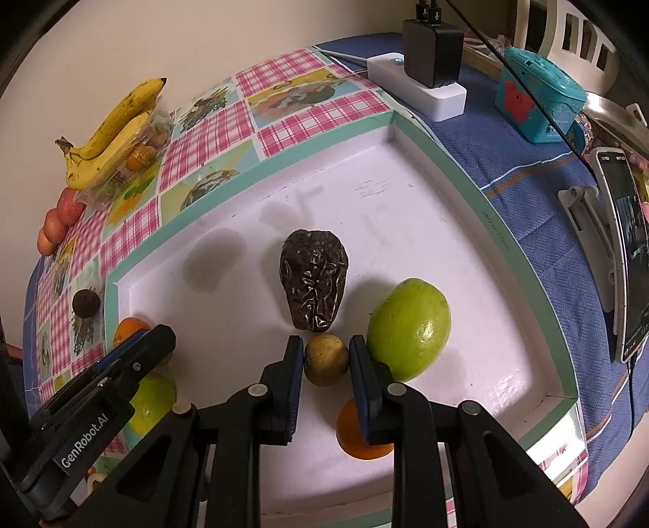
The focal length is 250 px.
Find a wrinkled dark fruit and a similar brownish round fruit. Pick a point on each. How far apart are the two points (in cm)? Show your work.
Wrinkled dark fruit: at (313, 291), depth ≈ 12.3 cm
Similar brownish round fruit: at (325, 360), depth ≈ 11.1 cm
Offset in the image plane ≈ 3.2 cm
Depth offset = 12.3 - 11.1 = 1.2 cm
Straight-line distance = √(offset in the image plane² + depth offset²) = √(3.2² + 1.2²) = 3.4 cm
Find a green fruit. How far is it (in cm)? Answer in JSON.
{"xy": [410, 328], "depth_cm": 9.8}
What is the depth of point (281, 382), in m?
0.08
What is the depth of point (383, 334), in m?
0.10
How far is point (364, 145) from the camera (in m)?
0.17
